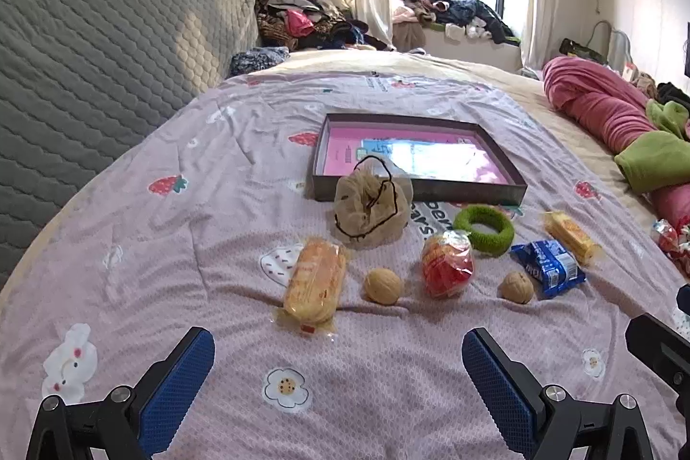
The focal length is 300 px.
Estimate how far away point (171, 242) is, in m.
0.31
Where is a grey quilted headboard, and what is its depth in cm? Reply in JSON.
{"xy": [122, 73], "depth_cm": 50.3}
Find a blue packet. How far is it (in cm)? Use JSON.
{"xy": [547, 260], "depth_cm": 25.5}
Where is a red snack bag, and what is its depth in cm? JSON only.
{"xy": [445, 260], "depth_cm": 23.2}
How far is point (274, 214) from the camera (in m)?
0.35
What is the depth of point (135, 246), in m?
0.30
